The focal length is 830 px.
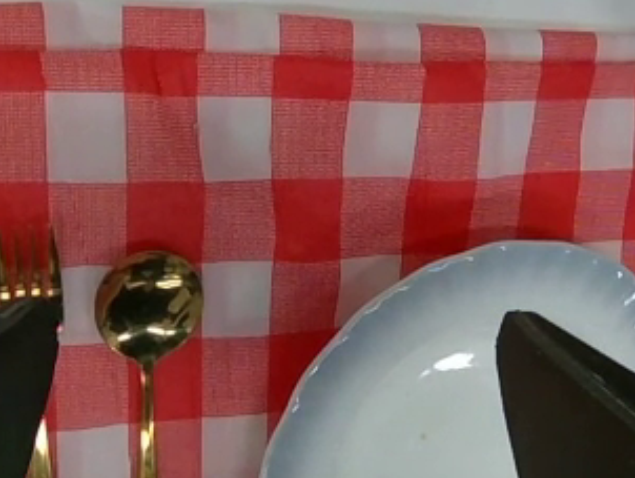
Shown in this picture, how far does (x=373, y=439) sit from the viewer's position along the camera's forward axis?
349 millimetres

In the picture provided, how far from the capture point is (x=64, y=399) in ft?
1.01

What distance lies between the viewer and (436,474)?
36.6 cm

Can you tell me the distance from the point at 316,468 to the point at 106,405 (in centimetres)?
8.3

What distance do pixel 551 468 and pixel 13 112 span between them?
0.705 ft

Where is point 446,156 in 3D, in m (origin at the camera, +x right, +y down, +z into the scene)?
(0.051, -0.033, 0.330)

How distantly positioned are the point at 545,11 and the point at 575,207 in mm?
85

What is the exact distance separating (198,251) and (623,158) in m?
0.19

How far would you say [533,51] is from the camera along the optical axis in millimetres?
337

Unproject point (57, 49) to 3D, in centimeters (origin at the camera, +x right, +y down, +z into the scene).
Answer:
(-8.7, -6.4, 27.5)

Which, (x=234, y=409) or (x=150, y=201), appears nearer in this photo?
(x=150, y=201)

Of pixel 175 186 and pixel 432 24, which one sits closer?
pixel 175 186

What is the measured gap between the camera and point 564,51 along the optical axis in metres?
0.34

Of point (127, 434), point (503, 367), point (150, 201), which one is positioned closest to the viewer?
point (503, 367)

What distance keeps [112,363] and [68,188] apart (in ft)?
0.23

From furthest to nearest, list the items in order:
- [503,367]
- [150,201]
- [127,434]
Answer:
[127,434] > [150,201] > [503,367]

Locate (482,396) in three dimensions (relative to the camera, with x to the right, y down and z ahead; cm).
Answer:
(7.3, 6.9, 36.6)

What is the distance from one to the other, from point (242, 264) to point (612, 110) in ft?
0.57

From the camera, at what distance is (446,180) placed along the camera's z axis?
33.3 centimetres

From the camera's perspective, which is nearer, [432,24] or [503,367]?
[503,367]

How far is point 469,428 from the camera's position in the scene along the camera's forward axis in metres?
0.37

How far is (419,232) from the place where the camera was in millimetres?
338

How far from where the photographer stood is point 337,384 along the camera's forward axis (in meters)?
0.31
